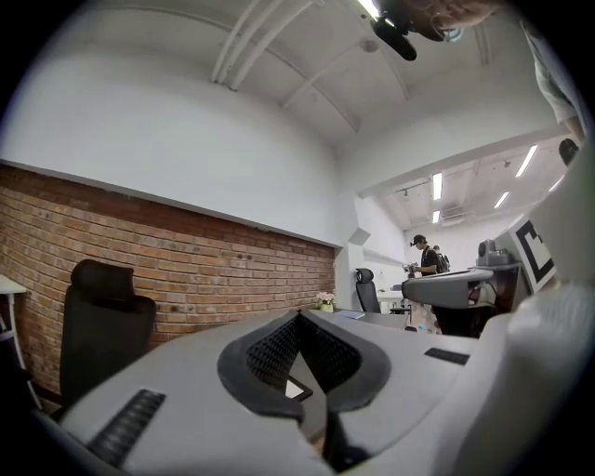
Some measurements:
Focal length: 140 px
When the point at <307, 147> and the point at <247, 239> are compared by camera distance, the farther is the point at <307, 147>.
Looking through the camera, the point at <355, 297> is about 1.42 metres away.
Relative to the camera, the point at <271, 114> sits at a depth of 1.26 metres.
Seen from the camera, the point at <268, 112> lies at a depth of 1.24 metres.
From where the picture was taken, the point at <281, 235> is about 1.21 metres away.
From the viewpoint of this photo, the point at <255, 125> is 1.08 metres away.
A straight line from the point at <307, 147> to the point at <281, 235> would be 1.20 metres long.
